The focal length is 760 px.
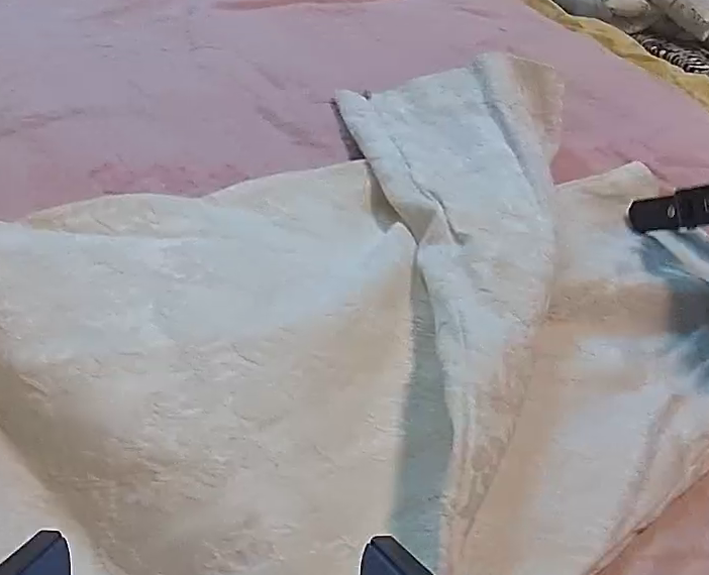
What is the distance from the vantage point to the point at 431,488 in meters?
0.188

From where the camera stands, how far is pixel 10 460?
0.177m

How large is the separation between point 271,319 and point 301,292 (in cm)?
2.1

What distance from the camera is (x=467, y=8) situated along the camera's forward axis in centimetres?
63.3

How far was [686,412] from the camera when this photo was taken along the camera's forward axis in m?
0.264

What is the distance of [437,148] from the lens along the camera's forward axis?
339 mm

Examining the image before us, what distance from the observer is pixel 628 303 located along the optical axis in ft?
1.006

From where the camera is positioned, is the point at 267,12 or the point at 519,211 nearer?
the point at 519,211

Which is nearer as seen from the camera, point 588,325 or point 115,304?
point 115,304

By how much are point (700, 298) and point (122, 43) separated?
1.126ft

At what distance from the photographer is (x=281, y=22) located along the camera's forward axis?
50.3cm

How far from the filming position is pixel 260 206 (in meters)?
0.285

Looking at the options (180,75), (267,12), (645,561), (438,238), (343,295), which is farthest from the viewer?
(267,12)

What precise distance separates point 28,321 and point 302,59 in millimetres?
301

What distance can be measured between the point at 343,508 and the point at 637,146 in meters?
0.376

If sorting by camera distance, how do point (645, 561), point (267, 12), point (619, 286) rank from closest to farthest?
point (645, 561), point (619, 286), point (267, 12)

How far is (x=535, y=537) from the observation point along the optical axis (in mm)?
194

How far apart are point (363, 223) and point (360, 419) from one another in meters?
0.107

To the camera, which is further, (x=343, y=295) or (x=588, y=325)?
(x=588, y=325)

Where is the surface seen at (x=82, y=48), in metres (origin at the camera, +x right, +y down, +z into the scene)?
(-0.153, -0.143, 0.406)

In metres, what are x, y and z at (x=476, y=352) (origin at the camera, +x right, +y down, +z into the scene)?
(0.036, 0.018, 0.220)

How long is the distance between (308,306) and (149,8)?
34.1 cm

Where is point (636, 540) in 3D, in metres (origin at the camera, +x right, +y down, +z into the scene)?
(0.088, 0.073, 0.210)
